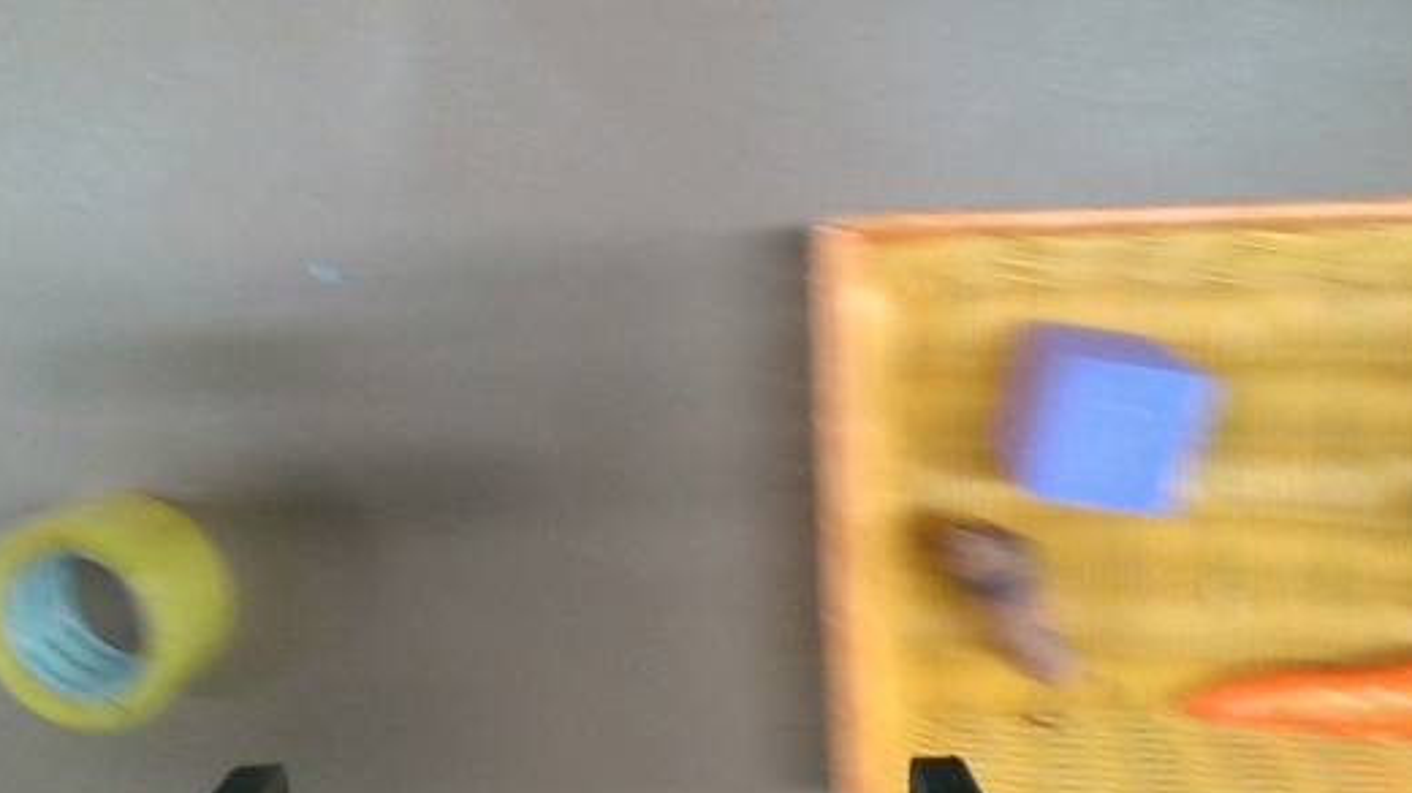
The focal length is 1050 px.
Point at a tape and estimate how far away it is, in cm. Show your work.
Pixel: (31, 631)
Opposite edges: (9, 688), (189, 518)
Apparent size = √((189 - 9)² + (688 - 518)²) = 248 px
Physical size ≈ 11.8 cm
Distance = focal length · physical size / apparent size = 1050 · 11.8 / 248 = 50.0 cm
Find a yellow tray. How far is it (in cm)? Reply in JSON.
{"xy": [1364, 340], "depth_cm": 45.8}
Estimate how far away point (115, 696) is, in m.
0.520
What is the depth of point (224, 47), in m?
0.499
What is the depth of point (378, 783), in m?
0.564
